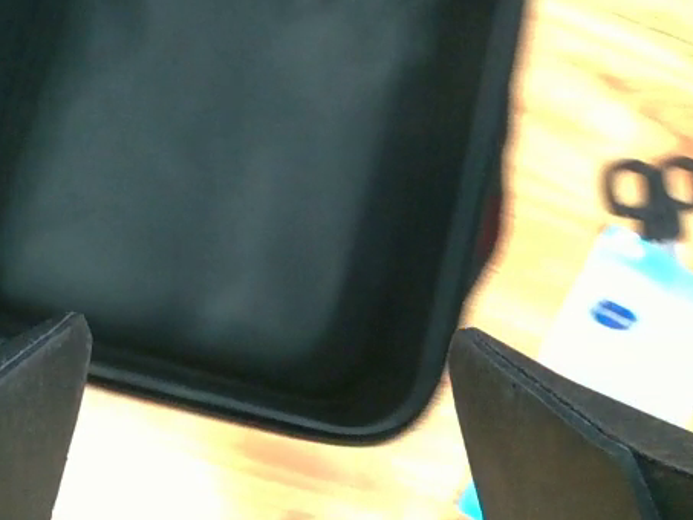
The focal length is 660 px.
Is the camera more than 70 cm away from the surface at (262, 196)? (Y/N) N
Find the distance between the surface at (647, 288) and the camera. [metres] 0.386
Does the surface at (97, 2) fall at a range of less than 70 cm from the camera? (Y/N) Y
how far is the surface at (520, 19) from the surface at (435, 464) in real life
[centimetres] 22.2
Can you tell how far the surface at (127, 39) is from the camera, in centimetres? 33.1
